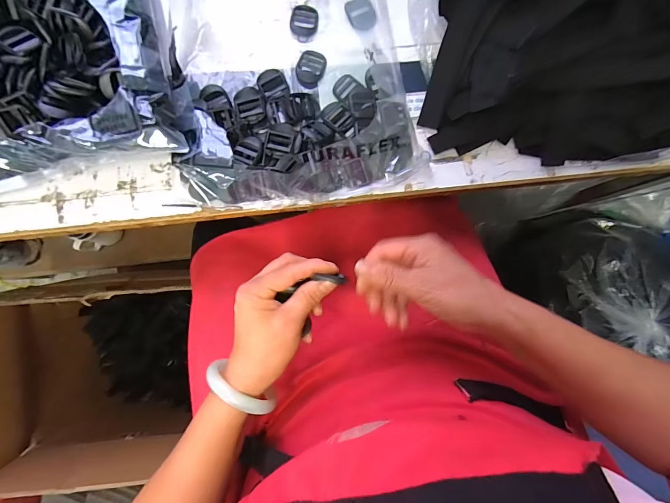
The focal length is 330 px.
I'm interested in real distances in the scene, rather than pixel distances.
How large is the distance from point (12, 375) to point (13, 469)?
0.579 ft

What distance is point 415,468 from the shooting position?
7.90 inches

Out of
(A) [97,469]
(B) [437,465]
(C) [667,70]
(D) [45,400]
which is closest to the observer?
(B) [437,465]

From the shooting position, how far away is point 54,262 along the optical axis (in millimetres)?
941

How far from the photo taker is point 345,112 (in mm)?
370

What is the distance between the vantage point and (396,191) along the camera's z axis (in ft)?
1.22

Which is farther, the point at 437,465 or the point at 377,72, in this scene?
the point at 377,72

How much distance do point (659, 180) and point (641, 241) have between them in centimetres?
22.1

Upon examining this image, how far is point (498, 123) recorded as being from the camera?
1.205ft

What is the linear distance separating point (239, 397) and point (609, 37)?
0.49m

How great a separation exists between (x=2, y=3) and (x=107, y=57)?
10.8 cm

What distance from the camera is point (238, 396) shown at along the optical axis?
0.909ft

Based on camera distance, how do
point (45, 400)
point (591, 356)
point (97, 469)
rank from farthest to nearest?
1. point (45, 400)
2. point (97, 469)
3. point (591, 356)

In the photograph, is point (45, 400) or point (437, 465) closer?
point (437, 465)

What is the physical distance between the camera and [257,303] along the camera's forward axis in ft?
0.91

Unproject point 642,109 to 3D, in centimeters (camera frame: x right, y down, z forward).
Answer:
(31.6, -14.6, 33.5)

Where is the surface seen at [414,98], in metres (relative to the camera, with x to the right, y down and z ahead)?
(0.094, -0.180, 0.383)

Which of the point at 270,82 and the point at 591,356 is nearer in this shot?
the point at 591,356

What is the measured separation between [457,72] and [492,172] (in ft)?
0.38

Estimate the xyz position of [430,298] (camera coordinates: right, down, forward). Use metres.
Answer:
(0.079, 0.039, 0.270)

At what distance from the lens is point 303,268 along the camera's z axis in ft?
0.96

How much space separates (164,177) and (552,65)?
432 mm

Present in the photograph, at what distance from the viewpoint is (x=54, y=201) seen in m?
0.36
